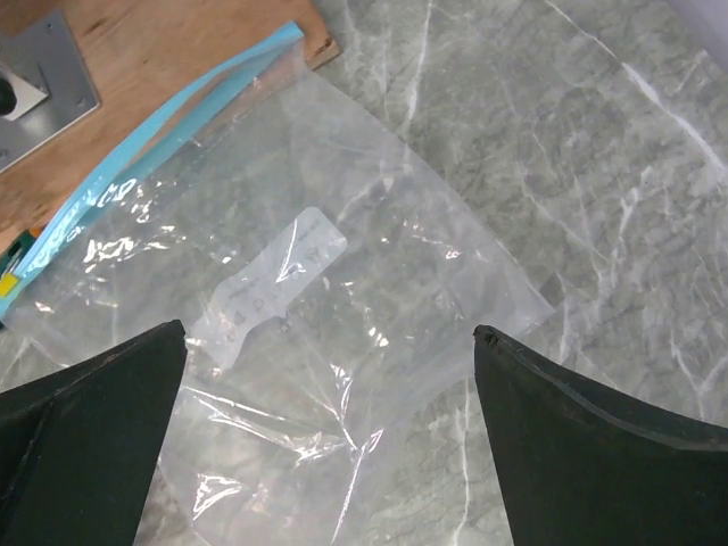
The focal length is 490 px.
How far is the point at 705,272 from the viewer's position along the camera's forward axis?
0.271 m

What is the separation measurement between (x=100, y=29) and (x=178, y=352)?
336mm

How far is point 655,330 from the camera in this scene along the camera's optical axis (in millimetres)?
272

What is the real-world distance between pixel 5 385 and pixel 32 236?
11.2cm

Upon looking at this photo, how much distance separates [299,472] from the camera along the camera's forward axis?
296mm

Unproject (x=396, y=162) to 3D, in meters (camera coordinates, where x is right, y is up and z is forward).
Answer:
(0.020, 0.071, 0.315)

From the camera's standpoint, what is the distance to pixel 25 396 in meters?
0.085

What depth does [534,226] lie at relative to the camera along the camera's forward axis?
0.292 meters

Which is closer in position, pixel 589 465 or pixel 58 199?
pixel 589 465

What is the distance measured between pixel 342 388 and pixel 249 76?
214 millimetres

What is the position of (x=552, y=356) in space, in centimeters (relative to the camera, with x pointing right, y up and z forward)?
(10.5, -4.7, 27.9)

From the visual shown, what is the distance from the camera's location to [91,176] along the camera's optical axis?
0.290 metres

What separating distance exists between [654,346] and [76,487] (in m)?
0.277

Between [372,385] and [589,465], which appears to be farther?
[372,385]

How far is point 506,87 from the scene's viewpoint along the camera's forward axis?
12.15 inches

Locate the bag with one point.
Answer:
(307, 296)

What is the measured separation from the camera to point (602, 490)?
7.5 centimetres
